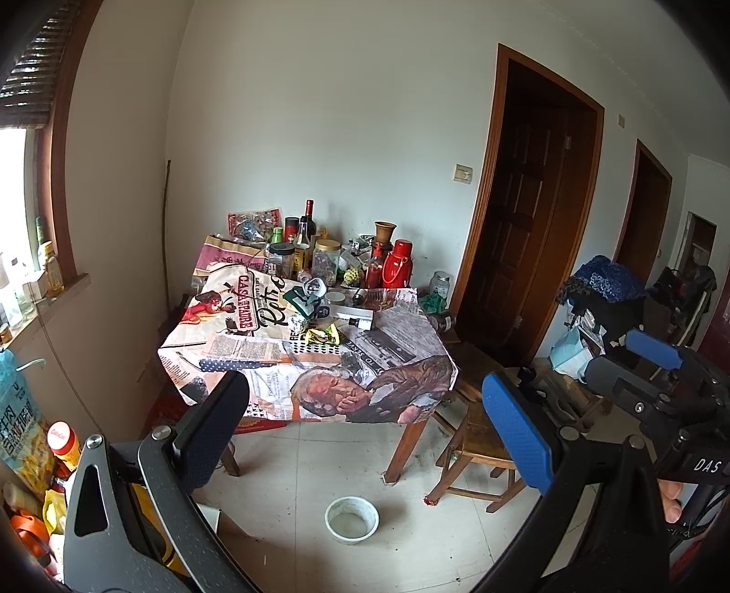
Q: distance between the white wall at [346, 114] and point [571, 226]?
146.7 cm.
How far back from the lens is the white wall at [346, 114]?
99.0 cm.
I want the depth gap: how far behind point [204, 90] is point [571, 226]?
55.5 cm.
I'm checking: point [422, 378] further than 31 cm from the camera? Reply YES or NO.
YES.
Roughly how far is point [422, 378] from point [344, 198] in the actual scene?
83.5 cm.
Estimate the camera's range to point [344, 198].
116.5 cm.
